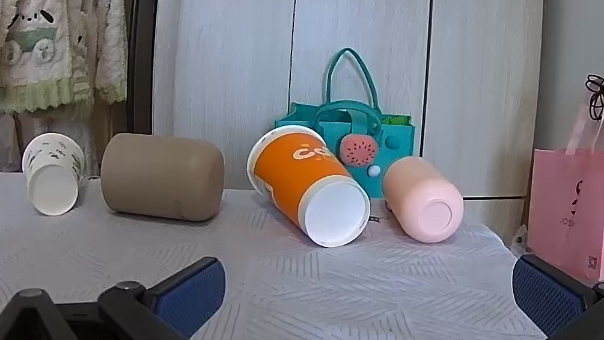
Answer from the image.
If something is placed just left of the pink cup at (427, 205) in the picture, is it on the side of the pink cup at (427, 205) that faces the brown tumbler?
yes
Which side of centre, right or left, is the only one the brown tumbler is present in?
left
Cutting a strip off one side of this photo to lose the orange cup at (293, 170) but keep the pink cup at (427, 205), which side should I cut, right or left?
left
